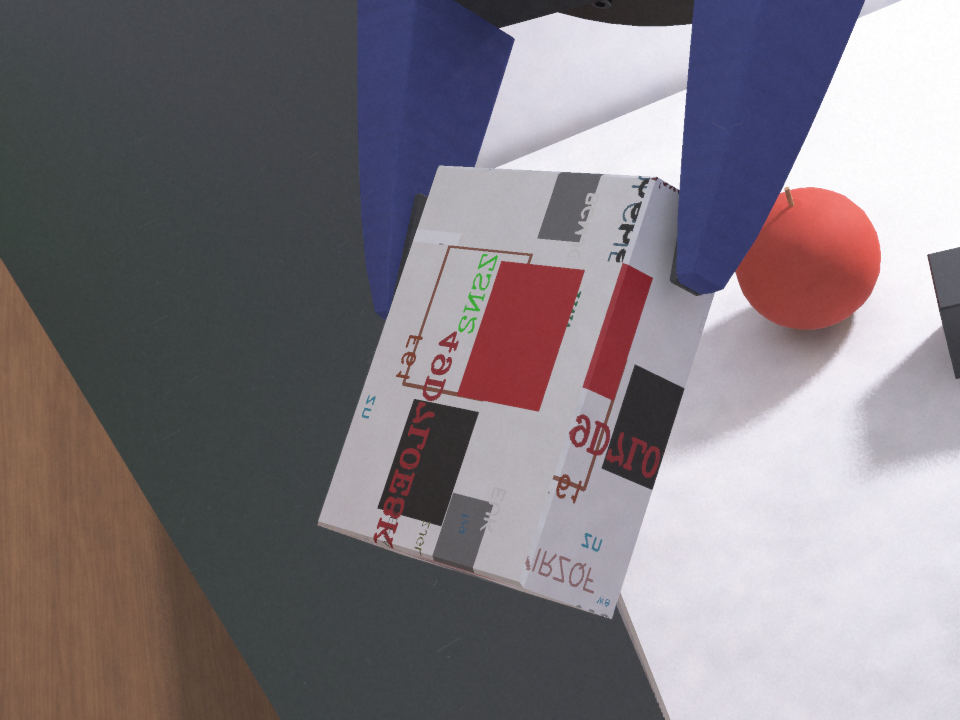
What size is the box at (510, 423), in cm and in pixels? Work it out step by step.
Physical span ~ 8.1 cm
Endpoints: (464, 573), (590, 173)
Apparent span = sqrt((590 - 464)**2 + (573 - 173)**2) = 419 px
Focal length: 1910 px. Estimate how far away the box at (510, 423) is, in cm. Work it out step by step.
Depth = focal length * physical span / apparent span = 1910 * 8.1 / 419 = 36.9 cm
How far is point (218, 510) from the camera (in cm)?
255.7
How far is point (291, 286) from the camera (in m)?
2.927
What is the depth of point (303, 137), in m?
3.282
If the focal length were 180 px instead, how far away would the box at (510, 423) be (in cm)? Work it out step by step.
Depth = focal length * physical span / apparent span = 180 * 8.1 / 419 = 3.5 cm
